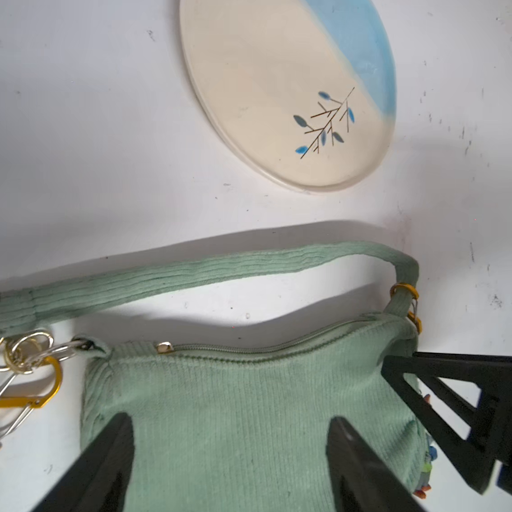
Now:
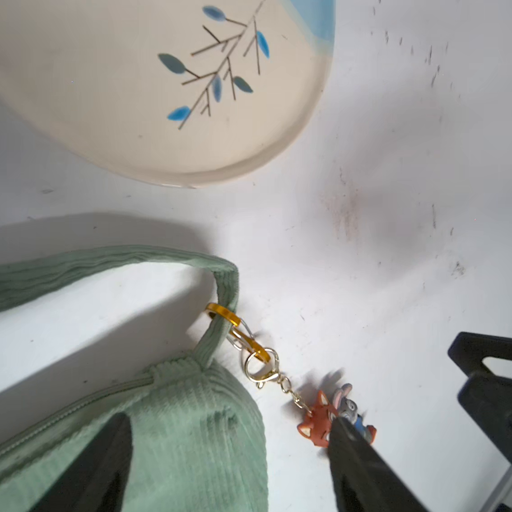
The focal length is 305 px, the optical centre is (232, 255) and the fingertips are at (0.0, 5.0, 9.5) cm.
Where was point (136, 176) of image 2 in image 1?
[278, 181]
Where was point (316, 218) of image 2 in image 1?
[381, 234]
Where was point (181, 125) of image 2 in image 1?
[302, 156]
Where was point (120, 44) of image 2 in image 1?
[274, 107]
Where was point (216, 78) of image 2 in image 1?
[323, 131]
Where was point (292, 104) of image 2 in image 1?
[368, 152]
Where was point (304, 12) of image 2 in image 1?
[376, 99]
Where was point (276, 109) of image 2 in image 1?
[358, 154]
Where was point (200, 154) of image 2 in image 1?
[312, 175]
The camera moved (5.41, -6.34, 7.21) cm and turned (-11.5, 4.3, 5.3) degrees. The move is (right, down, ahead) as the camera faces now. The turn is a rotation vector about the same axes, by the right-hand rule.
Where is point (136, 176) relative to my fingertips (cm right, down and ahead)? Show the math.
Match in image 1: (278, 181)
Lens distortion: small
Corrected for the turn = (278, 181) rotated by (11.5, -4.3, -5.3) degrees = (247, 110)
Shift in x = 247 − 136 = 111 px
Pixels from centre = 247 − 232 = 15 px
Depth = (focal length × move right − pixels from centre × move ahead) ÷ shift = (305 × 5.41 − 15 × 7.21) ÷ 111 = (1650.05 − 108.15) ÷ 111 = 1541.9 ÷ 111 = 13.9 cm
Right of the camera ≈ -4.4 cm
Down from the camera ≈ -3.4 cm
Offset = (right, down, depth) − fingertips = (-4.4, -3.4, 13.9) − (0.0, 5.0, 9.5) = (-4.4, -8.4, 4.4) cm
Would closing now pinch that exact spot? no
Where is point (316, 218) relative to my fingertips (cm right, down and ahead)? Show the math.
Match in image 1: (381, 234)
Lens distortion: small
Corrected for the turn = (381, 234) rotated by (11.5, -4.3, -5.3) degrees = (353, 160)
Shift in y = 160 − 218 = -58 px
Pixels from centre = 160 − 255 = -95 px
Depth = (focal length × move down − pixels from centre × move ahead) ÷ shift = (305 × (-6.34) − (-95) × 7.21) ÷ (-58) = (-1933.7 − (-684.95)) ÷ (-58) = -1248.75 ÷ (-58) = 21.5 cm
Right of the camera = (x − centre x) × depth ÷ focal length = (316 − 232) × 21.5 ÷ 305 = 5.9 cm
Down from the camera = (y − centre y) × depth ÷ focal length = (218 − 255) × 21.5 ÷ 305 = -2.6 cm
Offset = (right, down, depth) − fingertips = (5.9, -2.6, 21.5) − (0.0, 5.0, 9.5) = (5.9, -7.6, 12.0) cm
Would closing now pinch that exact spot? no
